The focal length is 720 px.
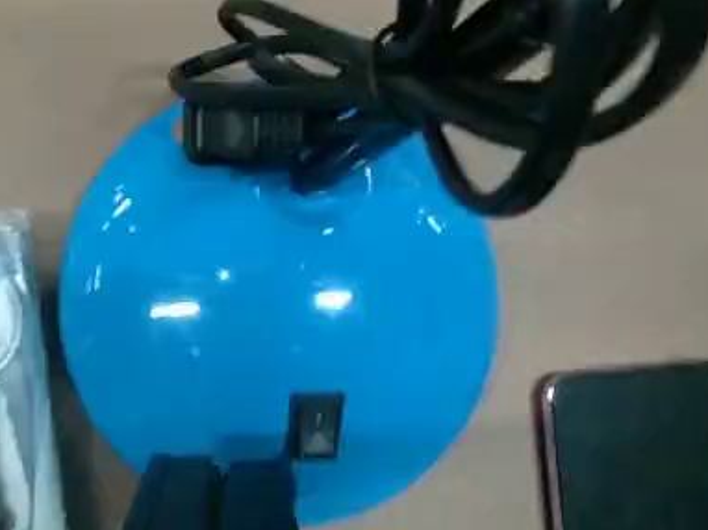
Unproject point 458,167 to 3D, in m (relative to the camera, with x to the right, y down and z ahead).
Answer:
(0.014, -0.014, 0.104)

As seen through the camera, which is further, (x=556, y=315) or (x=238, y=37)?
(x=556, y=315)

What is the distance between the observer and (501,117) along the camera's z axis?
10.3 centimetres

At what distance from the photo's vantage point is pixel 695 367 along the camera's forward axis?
0.269 meters

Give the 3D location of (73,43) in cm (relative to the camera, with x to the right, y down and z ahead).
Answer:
(-8.7, -6.9, 21.3)

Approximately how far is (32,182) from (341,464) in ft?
0.417

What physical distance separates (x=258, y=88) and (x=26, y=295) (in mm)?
95

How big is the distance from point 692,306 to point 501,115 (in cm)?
20.5

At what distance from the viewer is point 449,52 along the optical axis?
4.74 inches

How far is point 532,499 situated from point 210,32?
7.42 inches

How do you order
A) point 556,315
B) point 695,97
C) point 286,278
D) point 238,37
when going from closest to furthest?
point 238,37 < point 286,278 < point 556,315 < point 695,97

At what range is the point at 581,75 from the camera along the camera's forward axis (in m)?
0.072

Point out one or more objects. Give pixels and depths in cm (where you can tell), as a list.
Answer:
- switch [316, 425]: 19.2 cm
- lamp [278, 314]: 21.7 cm
- looped cable [556, 26]

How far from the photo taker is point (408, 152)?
0.766 feet

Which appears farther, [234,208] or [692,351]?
[692,351]

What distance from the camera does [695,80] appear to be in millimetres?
287

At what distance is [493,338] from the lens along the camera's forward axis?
0.789ft

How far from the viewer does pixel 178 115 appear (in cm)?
20.9
